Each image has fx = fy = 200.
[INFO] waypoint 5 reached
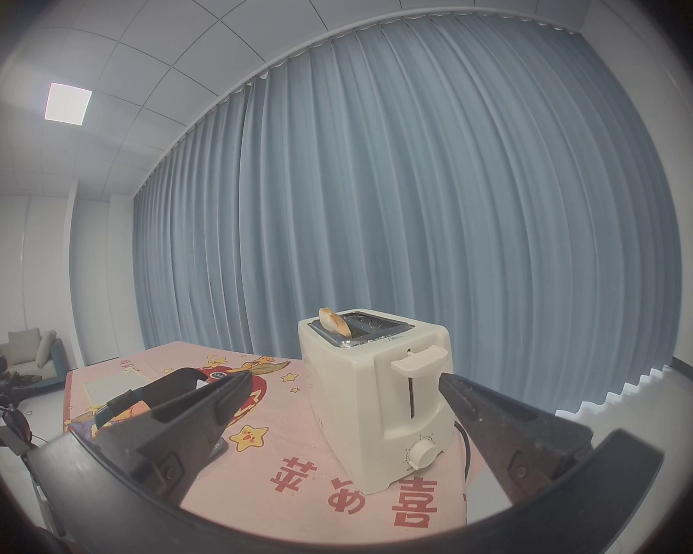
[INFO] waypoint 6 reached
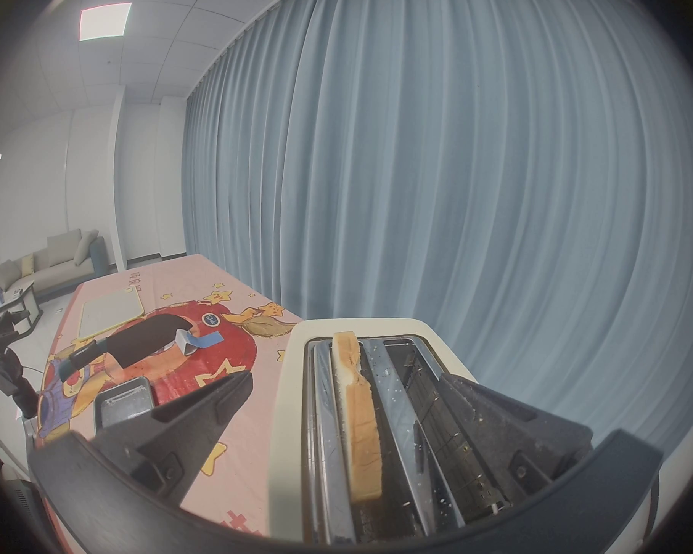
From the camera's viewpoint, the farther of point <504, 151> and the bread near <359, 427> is point <504, 151>.
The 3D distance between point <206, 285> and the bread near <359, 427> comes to 64 cm.
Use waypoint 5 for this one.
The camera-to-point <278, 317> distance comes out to 115 cm.
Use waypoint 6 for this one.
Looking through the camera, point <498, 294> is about 61 cm away.
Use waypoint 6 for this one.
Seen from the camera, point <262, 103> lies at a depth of 102 cm.
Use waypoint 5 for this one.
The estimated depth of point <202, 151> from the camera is 145 cm.
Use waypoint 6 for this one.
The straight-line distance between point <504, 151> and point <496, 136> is 7 cm.
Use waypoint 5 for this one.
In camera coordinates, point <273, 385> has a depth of 39 cm.
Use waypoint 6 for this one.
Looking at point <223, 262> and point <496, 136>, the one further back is point <223, 262>.
